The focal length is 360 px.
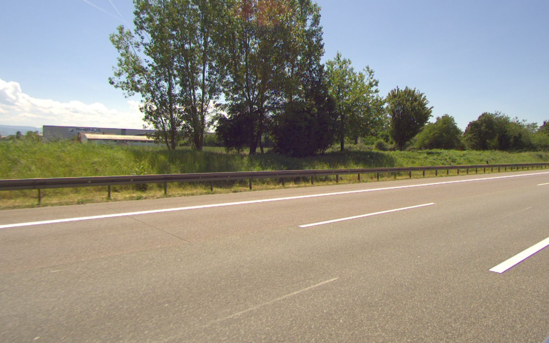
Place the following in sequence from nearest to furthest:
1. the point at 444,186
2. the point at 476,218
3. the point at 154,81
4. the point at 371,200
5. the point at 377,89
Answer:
the point at 476,218 < the point at 371,200 < the point at 444,186 < the point at 154,81 < the point at 377,89

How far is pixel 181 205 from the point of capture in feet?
34.4

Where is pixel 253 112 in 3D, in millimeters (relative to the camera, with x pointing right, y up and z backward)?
(-1324, 3693, -23078)

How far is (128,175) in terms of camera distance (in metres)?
14.8

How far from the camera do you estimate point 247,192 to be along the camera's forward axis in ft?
46.3

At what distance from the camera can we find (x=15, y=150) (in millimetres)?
14461

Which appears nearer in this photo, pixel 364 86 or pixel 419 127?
pixel 364 86

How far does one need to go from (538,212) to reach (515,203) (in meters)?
1.72

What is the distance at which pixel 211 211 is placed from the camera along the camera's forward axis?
9.45m

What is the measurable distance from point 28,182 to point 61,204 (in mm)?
1142

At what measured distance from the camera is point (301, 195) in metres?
13.6

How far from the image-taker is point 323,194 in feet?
44.9

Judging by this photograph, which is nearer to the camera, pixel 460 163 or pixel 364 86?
pixel 364 86

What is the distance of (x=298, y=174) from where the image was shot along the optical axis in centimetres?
1749

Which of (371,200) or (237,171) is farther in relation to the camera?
(237,171)

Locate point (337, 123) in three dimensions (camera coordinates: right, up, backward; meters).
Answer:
(4.89, 3.63, -27.48)

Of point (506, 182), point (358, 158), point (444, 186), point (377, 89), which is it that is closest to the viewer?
point (444, 186)

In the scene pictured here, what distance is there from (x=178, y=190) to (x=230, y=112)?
12.2 metres

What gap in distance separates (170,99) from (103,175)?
9881 millimetres

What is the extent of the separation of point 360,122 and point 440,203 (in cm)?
1820

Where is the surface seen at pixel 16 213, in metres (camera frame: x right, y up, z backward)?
(-6.55, -1.01, -9.19)

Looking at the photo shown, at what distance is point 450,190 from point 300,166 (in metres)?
8.86

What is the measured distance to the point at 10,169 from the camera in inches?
512
